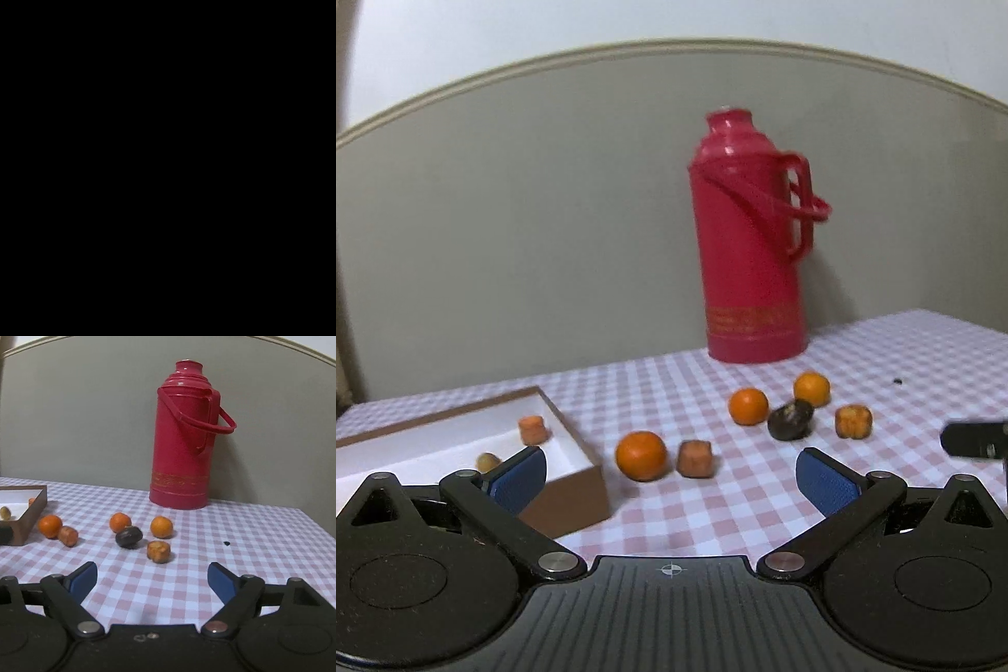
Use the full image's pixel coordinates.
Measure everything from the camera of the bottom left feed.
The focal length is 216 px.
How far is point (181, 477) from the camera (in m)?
0.482
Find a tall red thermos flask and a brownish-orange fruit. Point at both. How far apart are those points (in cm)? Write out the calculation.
Tall red thermos flask: at (181, 447), depth ≈ 45.7 cm
Brownish-orange fruit: at (158, 551), depth ≈ 28.9 cm
Gap in the image plane ≈ 20.5 cm
Depth gap = 45.7 - 28.9 = 16.8 cm
Straight-line distance = sqrt(gap in the image plane^2 + depth gap^2) = sqrt(20.5^2 + 16.8^2) = 26.5 cm
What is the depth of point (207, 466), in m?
0.494
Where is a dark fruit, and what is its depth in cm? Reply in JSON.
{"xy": [128, 537], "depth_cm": 31.4}
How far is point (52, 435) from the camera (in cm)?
65.2
